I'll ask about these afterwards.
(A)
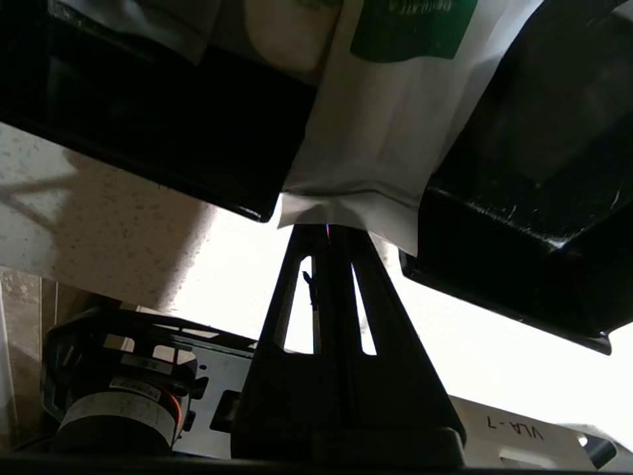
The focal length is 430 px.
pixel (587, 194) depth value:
0.16 m
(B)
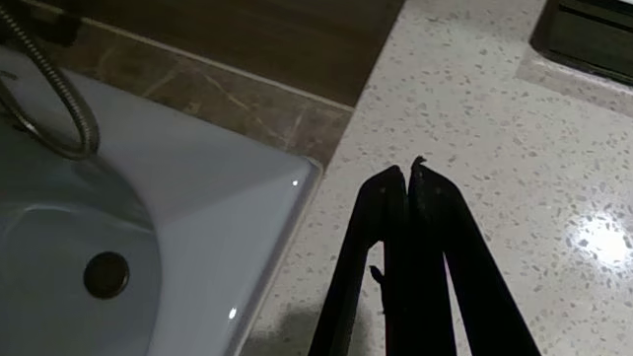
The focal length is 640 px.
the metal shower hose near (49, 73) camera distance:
0.63 m
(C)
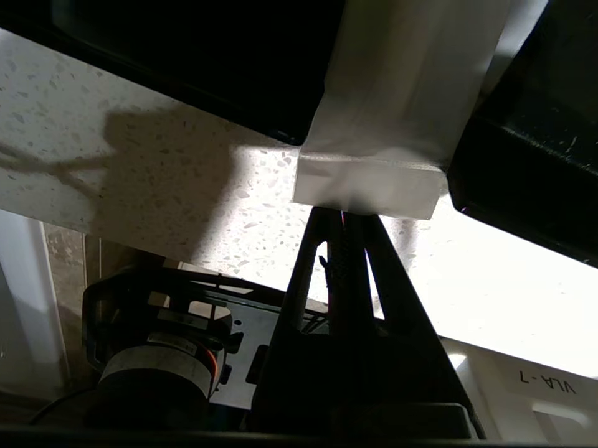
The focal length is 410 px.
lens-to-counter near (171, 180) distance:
0.18 m
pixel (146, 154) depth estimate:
0.17 m
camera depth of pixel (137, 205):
0.20 m
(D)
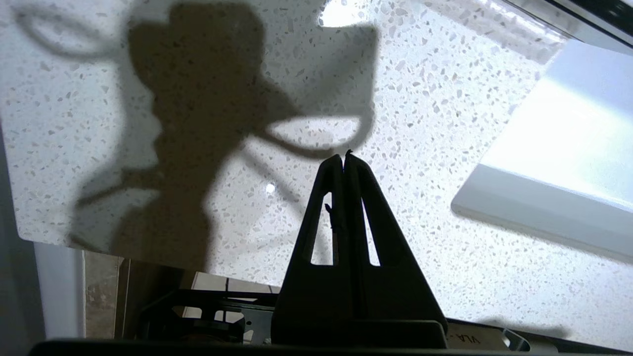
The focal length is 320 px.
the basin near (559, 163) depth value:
0.36 m
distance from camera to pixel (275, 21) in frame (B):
0.59 m
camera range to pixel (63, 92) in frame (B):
0.64 m
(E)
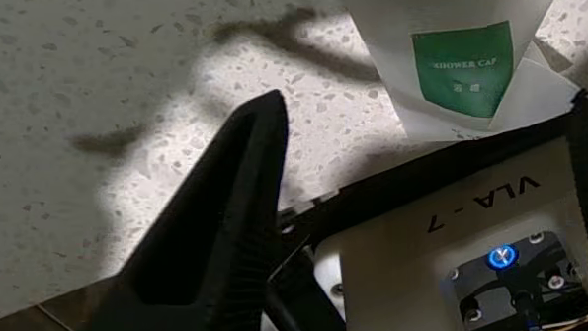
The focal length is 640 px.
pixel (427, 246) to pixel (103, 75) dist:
0.18 m
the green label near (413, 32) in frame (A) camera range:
0.11 m
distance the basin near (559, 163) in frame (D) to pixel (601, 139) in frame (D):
0.05 m
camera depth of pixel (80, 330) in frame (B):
1.04 m
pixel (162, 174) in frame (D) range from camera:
0.23 m
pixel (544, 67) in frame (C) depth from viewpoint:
0.12 m
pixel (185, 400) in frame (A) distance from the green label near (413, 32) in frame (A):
0.33 m
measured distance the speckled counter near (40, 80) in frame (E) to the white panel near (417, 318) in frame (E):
0.18 m
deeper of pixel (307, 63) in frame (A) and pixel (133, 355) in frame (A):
pixel (133, 355) in frame (A)
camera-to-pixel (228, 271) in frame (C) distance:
0.23 m
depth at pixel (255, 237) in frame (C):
0.20 m
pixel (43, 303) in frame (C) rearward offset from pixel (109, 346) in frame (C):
0.42 m
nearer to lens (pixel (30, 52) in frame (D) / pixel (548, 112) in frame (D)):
pixel (30, 52) in frame (D)
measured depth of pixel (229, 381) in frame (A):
0.37 m
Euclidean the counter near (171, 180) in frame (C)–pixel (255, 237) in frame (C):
0.05 m
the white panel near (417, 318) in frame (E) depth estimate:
0.29 m
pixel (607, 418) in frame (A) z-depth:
0.30 m
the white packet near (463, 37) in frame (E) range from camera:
0.17 m
